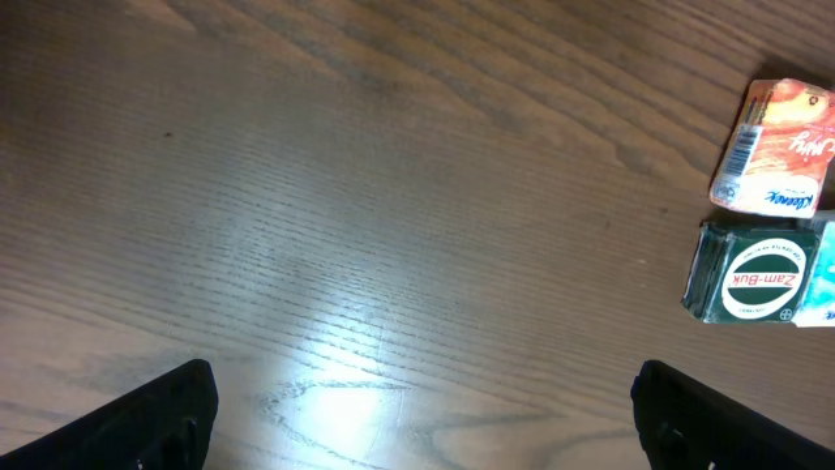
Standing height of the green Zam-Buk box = 1.0 inches
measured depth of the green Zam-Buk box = 10.3 inches
